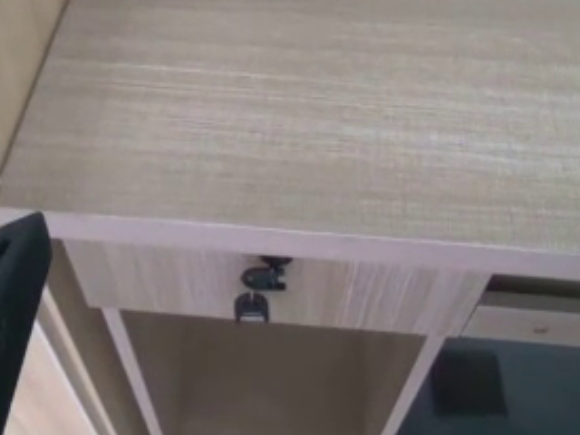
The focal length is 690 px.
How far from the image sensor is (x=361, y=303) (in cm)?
49.5

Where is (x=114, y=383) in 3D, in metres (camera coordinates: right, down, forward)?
(-0.193, 0.181, 0.724)

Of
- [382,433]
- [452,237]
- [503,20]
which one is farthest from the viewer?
[382,433]

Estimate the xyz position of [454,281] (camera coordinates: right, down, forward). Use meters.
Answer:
(0.109, 0.044, 0.465)

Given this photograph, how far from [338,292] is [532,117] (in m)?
0.18

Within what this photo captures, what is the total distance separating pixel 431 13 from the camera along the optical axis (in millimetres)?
529

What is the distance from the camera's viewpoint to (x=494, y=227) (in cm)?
41.7

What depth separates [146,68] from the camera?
47.3 cm

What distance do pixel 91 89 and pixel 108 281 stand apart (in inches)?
5.34

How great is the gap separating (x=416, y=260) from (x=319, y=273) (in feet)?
0.23

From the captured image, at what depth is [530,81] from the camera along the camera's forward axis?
0.49 metres

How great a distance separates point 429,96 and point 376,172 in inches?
3.14

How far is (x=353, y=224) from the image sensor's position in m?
0.41

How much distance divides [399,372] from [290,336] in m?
0.34

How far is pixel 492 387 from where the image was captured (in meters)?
1.11

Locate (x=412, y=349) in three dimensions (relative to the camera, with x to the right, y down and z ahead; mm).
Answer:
(110, 122, 630)

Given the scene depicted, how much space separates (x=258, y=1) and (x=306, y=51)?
6.5 centimetres

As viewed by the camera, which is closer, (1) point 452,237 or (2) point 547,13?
(1) point 452,237

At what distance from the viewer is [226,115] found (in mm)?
452

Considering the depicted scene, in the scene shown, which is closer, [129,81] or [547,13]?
[129,81]

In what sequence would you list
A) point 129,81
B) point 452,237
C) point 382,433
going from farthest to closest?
point 382,433 → point 129,81 → point 452,237

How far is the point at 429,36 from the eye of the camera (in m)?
0.51

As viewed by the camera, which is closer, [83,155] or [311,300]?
[83,155]
